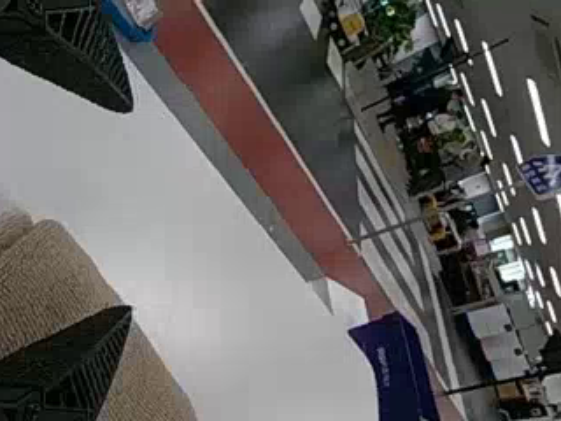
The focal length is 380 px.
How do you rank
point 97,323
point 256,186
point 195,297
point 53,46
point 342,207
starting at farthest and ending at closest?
point 342,207
point 256,186
point 195,297
point 97,323
point 53,46

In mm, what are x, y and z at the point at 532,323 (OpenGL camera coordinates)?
(5082, -2287, -7562)

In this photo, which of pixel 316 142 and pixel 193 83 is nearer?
pixel 193 83

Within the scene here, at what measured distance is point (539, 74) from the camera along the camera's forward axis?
5247 mm

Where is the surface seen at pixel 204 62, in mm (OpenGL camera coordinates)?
(-509, 990, -2528)

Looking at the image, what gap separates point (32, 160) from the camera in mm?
255

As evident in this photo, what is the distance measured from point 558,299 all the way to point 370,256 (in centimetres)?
569.5

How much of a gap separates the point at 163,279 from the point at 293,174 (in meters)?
2.896

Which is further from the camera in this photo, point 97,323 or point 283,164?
point 283,164

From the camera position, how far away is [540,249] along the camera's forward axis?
7.394 metres

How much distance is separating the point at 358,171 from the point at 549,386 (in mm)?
5223

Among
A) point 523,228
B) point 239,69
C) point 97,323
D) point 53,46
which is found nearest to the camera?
point 53,46

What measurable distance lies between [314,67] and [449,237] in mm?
4782

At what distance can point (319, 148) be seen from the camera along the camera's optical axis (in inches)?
158.22

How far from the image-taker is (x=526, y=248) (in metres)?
7.474

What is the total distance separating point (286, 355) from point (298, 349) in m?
0.034

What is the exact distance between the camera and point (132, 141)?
34.6cm

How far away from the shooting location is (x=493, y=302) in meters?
7.535

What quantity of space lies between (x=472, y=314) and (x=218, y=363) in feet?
27.368

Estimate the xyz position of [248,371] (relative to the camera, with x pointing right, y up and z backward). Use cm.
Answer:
(-3.1, -15.5, -36.8)

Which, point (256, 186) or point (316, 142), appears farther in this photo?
point (316, 142)

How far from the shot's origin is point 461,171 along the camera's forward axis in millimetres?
7509

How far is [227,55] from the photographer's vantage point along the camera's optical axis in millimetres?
2886
